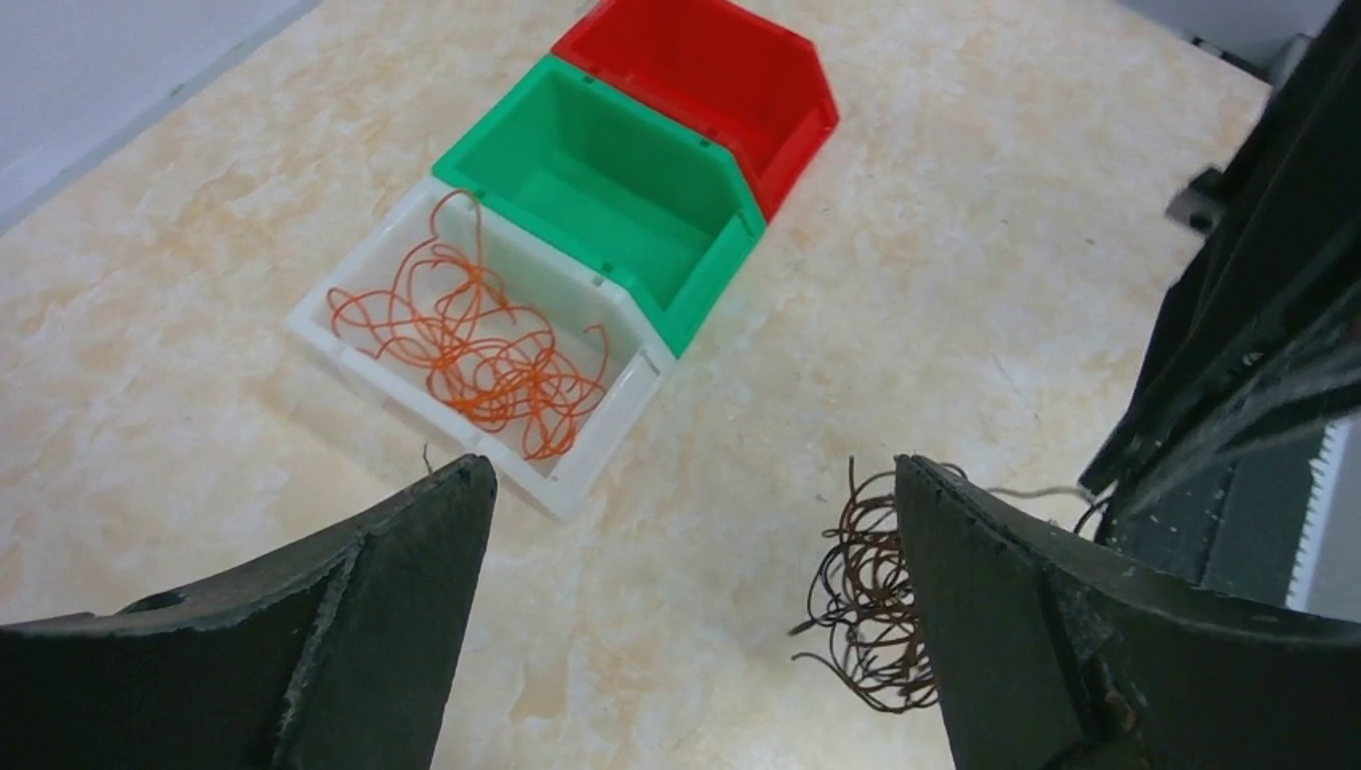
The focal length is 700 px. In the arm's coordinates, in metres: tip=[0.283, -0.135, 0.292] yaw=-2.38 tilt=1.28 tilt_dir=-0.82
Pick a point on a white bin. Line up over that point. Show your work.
White bin: pixel (578, 300)
Going straight down, the gripper lands at: (672, 610)
Error right in the image ≈ -0.058 m
Error up in the image ≈ 0.170 m
Image right, in the arm's axes = (cos(yaw), sin(yaw)) = (cos(-2.38), sin(-2.38)) = (-0.724, -0.690)
Image up, in the arm's axes = (-sin(yaw), cos(yaw)) = (0.690, -0.724)
Move = error right * image right + error up * image up = -0.058 * (-0.724, -0.690) + 0.170 * (0.690, -0.724) = (0.159, -0.083) m
Target = tip + move = (0.283, -0.135) + (0.159, -0.083) = (0.442, -0.218) m
Distance to move = sqrt(0.159^2 + (-0.083)^2) = 0.179 m
Lined up to begin with (within 0.02 m)? 0.179 >= 0.02, so no
